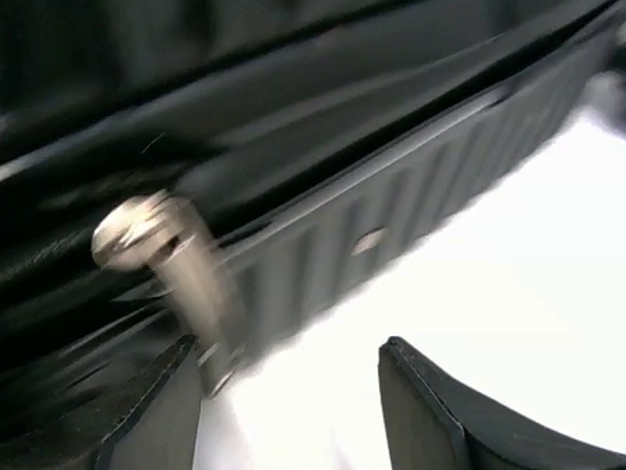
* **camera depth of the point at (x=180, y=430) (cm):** 11.5
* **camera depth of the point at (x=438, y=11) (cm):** 13.0
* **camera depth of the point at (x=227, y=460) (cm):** 19.3
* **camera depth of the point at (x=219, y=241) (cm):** 12.5
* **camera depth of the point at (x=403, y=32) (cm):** 12.6
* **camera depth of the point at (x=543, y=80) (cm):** 20.2
